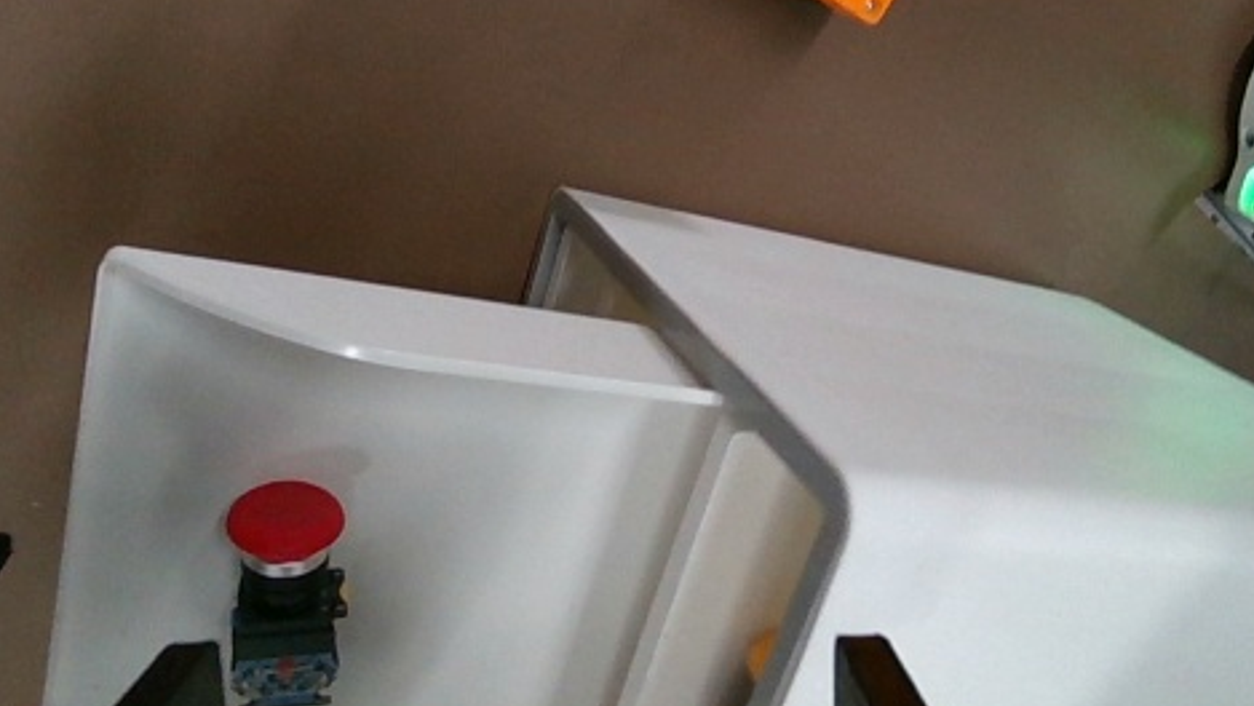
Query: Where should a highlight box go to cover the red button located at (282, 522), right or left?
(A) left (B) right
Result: (A)
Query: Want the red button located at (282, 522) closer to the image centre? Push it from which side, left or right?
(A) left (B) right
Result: (A)
